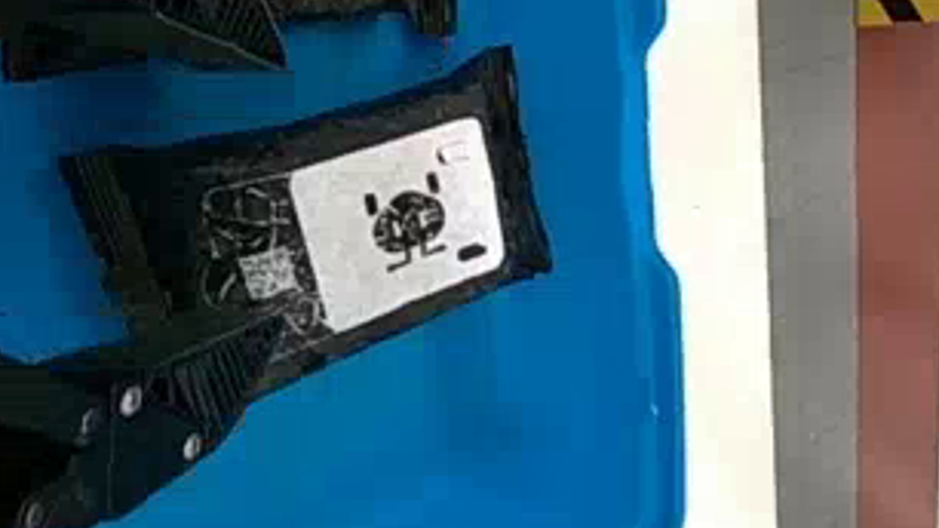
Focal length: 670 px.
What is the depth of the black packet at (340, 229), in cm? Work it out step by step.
True size ≈ 13.7 cm
Edge pixels: (111, 288), (528, 182)
Size in pixels = √((528 - 111)² + (288 - 182)²) = 430 px
Distance = focal length · true size / size in pixels = 670 · 13.7 / 430 = 21.3 cm
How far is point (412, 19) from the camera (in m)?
0.23
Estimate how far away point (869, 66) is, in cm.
217.6
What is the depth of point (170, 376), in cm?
13.1
